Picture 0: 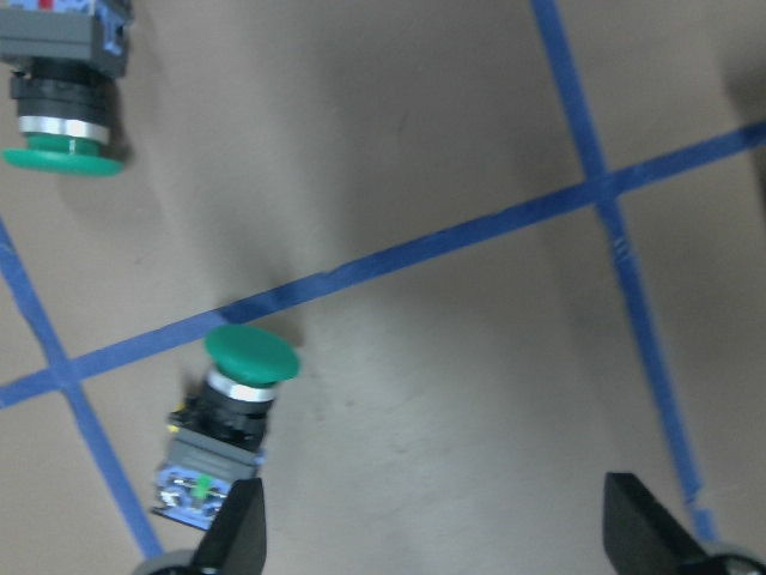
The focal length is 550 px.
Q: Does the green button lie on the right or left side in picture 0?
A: left
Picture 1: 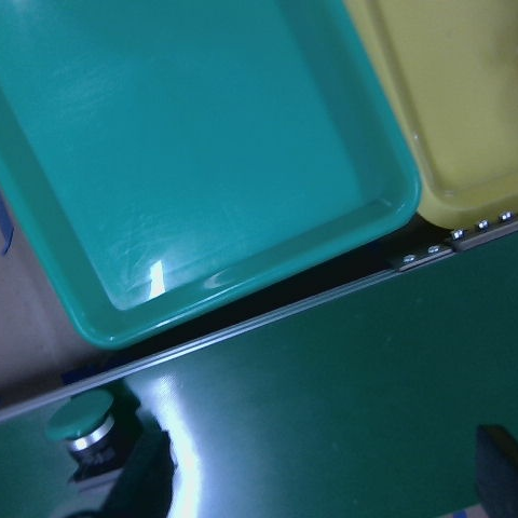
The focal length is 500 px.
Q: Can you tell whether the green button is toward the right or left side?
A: left
